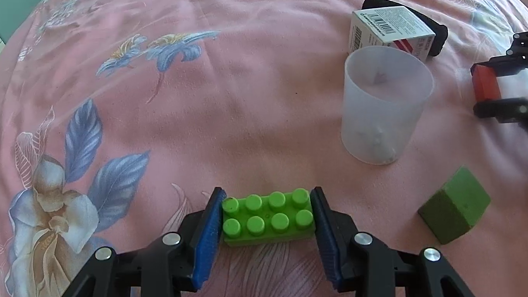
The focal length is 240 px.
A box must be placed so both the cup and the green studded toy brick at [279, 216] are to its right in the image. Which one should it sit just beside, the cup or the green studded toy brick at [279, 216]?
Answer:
the green studded toy brick
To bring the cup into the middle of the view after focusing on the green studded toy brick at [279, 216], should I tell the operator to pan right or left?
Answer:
right
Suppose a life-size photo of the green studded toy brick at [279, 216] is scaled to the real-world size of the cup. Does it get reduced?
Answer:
no
